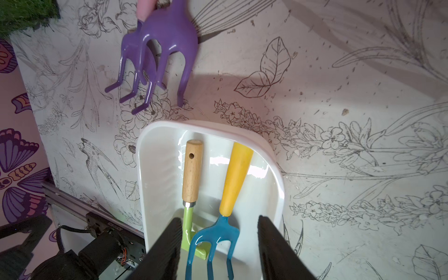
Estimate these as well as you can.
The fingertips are 11.7cm off the work surface.
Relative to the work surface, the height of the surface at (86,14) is 0.0cm.
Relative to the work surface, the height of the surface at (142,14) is 1.5cm.
